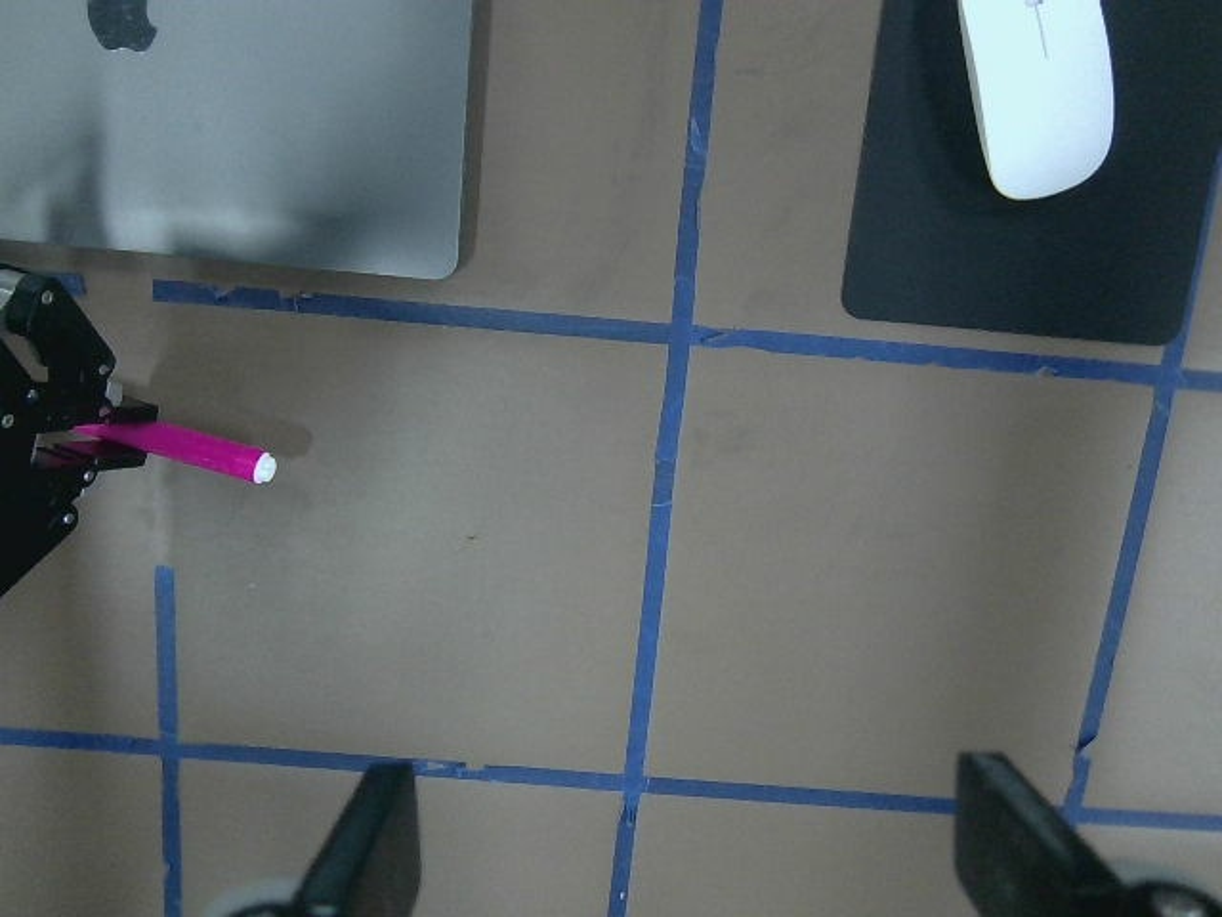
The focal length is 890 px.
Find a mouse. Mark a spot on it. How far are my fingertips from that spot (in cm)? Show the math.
Where the fingertips would meet: pixel (680, 778), depth ≈ 16.0 cm
Mouse: pixel (1035, 86), depth ≈ 37.8 cm
Ahead = object depth - fingertip depth = 37.8 - 16.0 = 21.8 cm
Right of the fingertips ≈ 16.8 cm
Down from the fingertips ≈ -21.6 cm
Distance = sqrt(ahead^2 + right^2 + down^2) = sqrt(21.8^2 + 16.8^2 + (-21.6)^2) = 35.0 cm
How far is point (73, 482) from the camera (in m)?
0.36
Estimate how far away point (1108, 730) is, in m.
0.47
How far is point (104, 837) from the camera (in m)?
0.48
